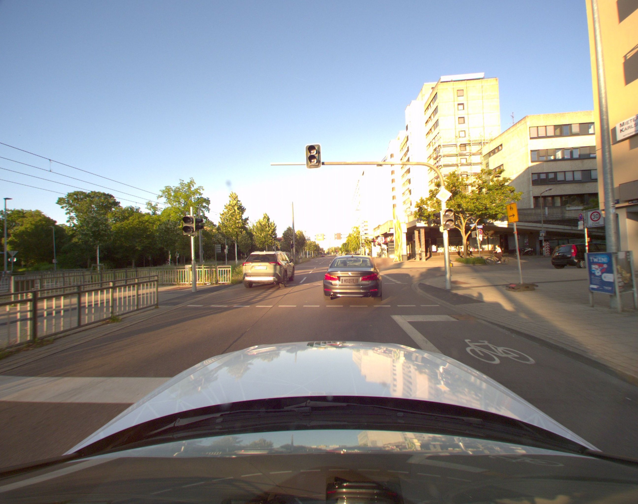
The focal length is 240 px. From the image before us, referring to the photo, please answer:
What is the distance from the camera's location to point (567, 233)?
30.6 m

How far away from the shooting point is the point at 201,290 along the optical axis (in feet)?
33.8

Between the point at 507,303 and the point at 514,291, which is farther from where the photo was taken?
the point at 514,291

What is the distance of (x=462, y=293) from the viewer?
819 centimetres

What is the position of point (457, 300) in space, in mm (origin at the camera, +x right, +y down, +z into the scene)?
(4116, 1501, 7305)

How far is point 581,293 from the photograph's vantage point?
6889 mm

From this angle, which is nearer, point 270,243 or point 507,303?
point 507,303

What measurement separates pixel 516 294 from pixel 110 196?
10301 centimetres

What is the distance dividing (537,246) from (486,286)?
98.4 ft

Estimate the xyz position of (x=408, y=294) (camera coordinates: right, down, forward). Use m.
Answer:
(3.06, 1.57, 8.57)

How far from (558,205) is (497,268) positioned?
32.9 meters

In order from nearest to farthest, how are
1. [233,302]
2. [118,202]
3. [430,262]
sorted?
[233,302] → [430,262] → [118,202]

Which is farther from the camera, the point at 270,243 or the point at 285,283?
the point at 270,243

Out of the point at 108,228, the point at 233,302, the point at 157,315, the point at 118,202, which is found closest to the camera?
the point at 157,315

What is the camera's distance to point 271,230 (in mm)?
27492

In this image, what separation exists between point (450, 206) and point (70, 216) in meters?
100

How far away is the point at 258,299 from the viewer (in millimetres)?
8242

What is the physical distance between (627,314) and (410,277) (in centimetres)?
945

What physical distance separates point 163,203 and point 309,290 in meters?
69.3

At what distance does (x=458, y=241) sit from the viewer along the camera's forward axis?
45.2 metres

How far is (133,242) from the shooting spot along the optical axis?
159 feet

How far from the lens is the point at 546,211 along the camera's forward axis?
33564mm

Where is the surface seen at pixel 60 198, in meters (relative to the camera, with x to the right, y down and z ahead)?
(-76.00, -14.85, 69.12)
